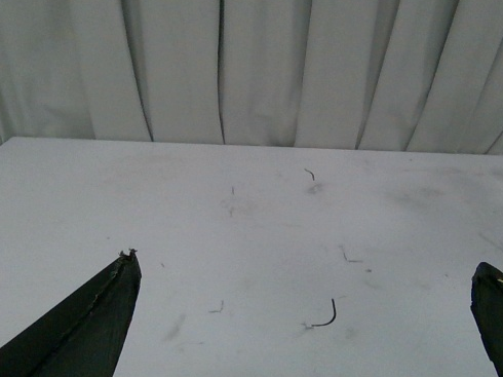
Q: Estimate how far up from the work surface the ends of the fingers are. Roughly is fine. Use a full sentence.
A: To bring its tips level with the work surface, the hand must descend 0.26m.
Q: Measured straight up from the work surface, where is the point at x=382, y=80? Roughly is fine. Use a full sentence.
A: The point at x=382, y=80 is 0.14m above the work surface.
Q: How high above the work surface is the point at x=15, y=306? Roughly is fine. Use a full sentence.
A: Measured up from the work surface, the point at x=15, y=306 is at 0.00m.
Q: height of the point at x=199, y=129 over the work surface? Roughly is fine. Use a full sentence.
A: Relative to the work surface, the height of the point at x=199, y=129 is 0.03m.
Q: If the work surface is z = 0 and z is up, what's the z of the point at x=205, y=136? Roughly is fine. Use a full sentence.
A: Relative to the work surface, the height of the point at x=205, y=136 is 0.02m.
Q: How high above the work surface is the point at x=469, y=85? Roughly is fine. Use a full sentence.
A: The point at x=469, y=85 is 0.13m above the work surface.
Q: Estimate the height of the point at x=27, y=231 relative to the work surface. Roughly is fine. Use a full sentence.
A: The point at x=27, y=231 is 0.00m above the work surface.
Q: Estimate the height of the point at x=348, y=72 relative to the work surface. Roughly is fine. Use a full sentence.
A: Relative to the work surface, the height of the point at x=348, y=72 is 0.15m.
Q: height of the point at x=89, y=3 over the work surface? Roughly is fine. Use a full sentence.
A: Measured up from the work surface, the point at x=89, y=3 is at 0.23m.
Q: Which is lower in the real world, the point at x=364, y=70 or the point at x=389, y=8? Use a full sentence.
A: Of the point at x=364, y=70 and the point at x=389, y=8, the point at x=364, y=70 is lower.
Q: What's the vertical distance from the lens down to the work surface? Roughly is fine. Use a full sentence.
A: The lens's height over the work surface is 0.33m.
